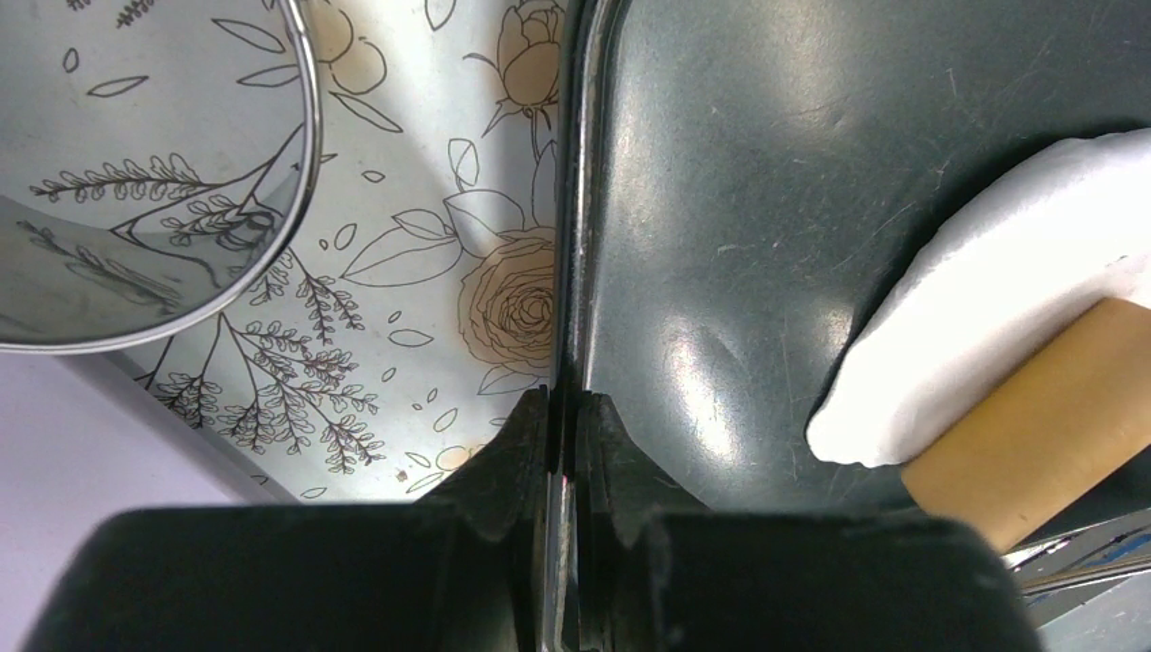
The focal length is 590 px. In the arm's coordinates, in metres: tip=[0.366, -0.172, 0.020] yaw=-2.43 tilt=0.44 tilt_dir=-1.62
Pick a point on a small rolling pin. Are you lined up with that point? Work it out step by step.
Small rolling pin: at (1056, 428)
Where the gripper would land: (558, 382)
Error right in the image ≈ 0.161 m
Error up in the image ≈ -0.033 m
Image right, in the arm's axes = (cos(yaw), sin(yaw)) = (cos(-2.43), sin(-2.43)) = (-0.757, -0.653)
Image up, in the arm's axes = (-sin(yaw), cos(yaw)) = (0.653, -0.757)
Move = error right · image right + error up · image up = 0.161 · (-0.757, -0.653) + (-0.033) · (0.653, -0.757) = (-0.143, -0.080) m
Goal = tip + move = (0.366, -0.172) + (-0.143, -0.080) = (0.223, -0.252) m
Distance to move = √((-0.143)² + (-0.080)²) = 0.164 m
Lined up (within 0.02 m)? 0.164 ≥ 0.02, so no
